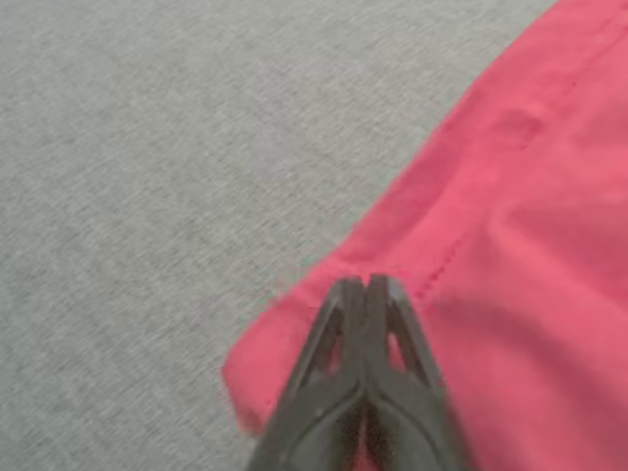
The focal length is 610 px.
**Question:** Where along the depth axis is pixel (378, 418), counting from the camera? I need it in inches. Reply in plain English.
**Answer:** Pixel (378, 418) sits about 2.9in away.

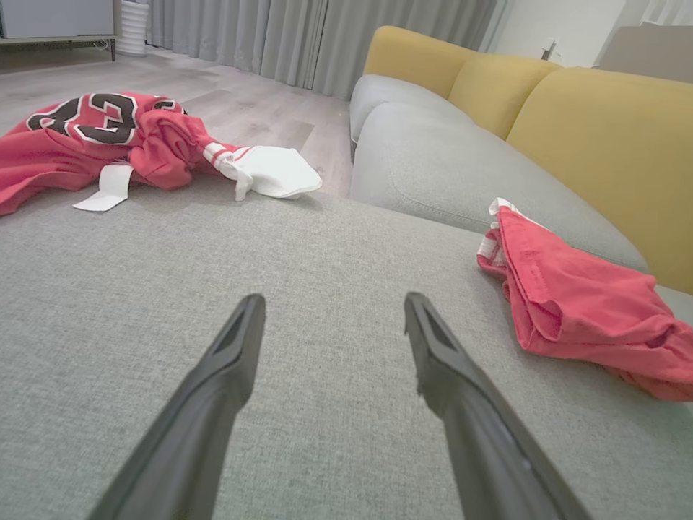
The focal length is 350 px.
**Question:** Where along the depth axis is pixel (116, 274), counting from the camera? I need it in inches. Reply in plain English.
**Answer:** Pixel (116, 274) sits about 8.5in away.

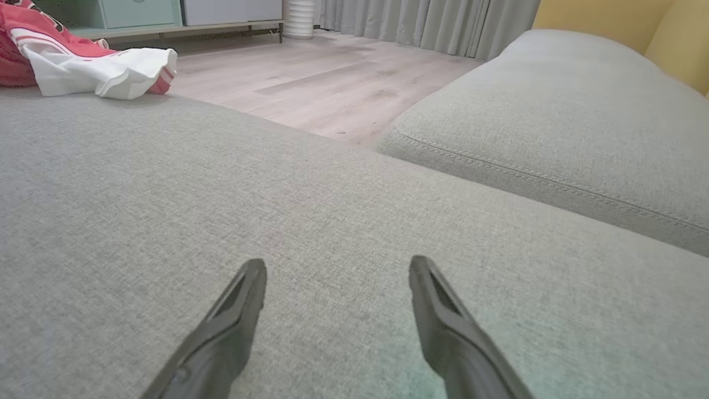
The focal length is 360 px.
**Question:** Where along the depth axis is pixel (194, 129), counting from the camera? I need it in inches. Reply in plain English.
**Answer:** Pixel (194, 129) sits about 10.4in away.

